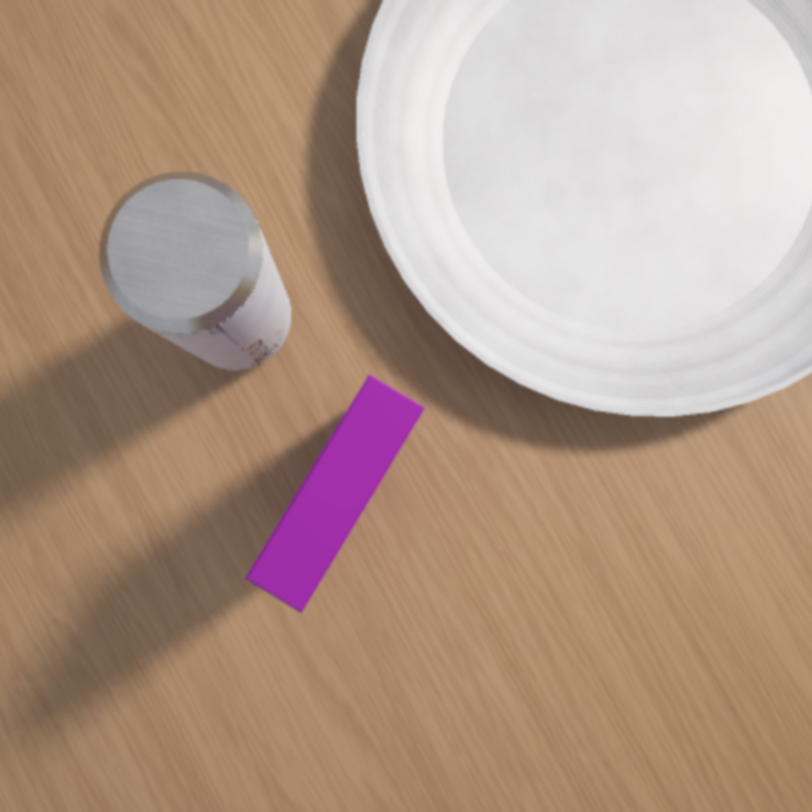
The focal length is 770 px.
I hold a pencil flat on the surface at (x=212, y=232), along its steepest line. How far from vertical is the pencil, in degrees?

90 deg

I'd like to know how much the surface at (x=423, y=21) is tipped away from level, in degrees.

26 deg

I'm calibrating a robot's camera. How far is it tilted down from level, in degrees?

85 deg

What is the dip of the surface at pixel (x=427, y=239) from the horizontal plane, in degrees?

23 deg

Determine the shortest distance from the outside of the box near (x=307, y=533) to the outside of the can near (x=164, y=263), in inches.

1.8 in

